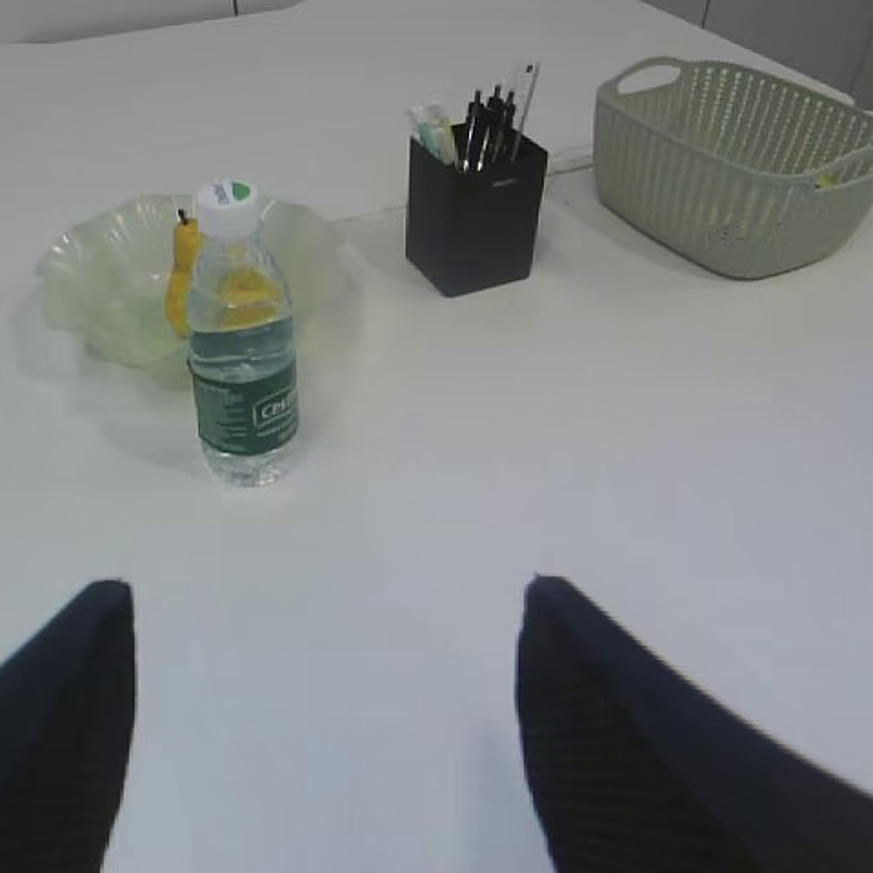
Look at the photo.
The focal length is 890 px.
Does aligning the hand with the bottle involve moving right?
a) No b) Yes
a
Suppose you drive the end effector forward by 90 centimeters. Would you still come up short of the bottle?
a) Yes b) No
b
